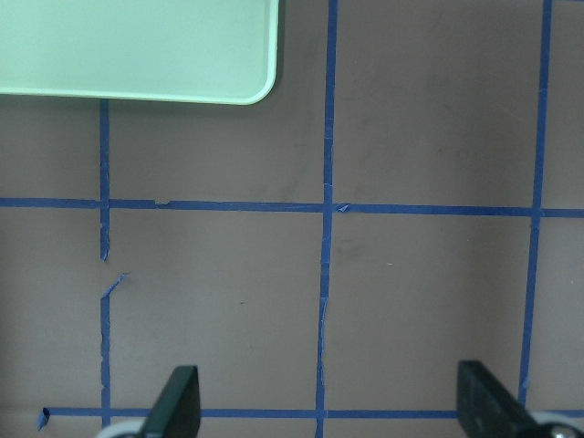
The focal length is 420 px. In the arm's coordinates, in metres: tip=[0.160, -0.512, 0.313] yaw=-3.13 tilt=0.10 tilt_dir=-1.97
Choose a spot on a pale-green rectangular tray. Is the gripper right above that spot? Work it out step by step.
Pale-green rectangular tray: pixel (185, 50)
Where the gripper would land: (296, 268)
Gap right in the picture ~ -0.111 m
Gap up in the picture ~ 0.236 m
Picture right, in the arm's axes = (cos(yaw), sin(yaw)) = (cos(-3.13), sin(-3.13)) = (-1.000, -0.012)
Picture up, in the arm's axes = (-sin(yaw), cos(yaw)) = (0.012, -1.000)
Move = gap right * picture right + gap up * picture up = -0.111 * (-1.000, -0.012) + 0.236 * (0.012, -1.000) = (0.114, -0.235) m
Target = tip + move = (0.160, -0.512) + (0.114, -0.235) = (0.274, -0.747) m
Distance to move = sqrt(0.114**2 + (-0.235)**2) = 0.261 m
Lined up (within 0.02 m)? 0.261 >= 0.02, so no
